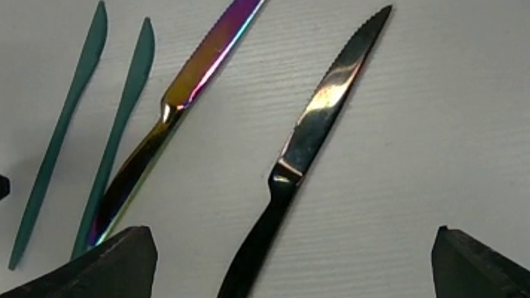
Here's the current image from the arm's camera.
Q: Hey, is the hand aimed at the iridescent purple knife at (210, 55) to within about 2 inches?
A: Nope
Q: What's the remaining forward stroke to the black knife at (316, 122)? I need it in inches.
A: 5.8 inches
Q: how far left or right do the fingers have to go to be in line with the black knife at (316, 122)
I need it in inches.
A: Right by 0.5 inches
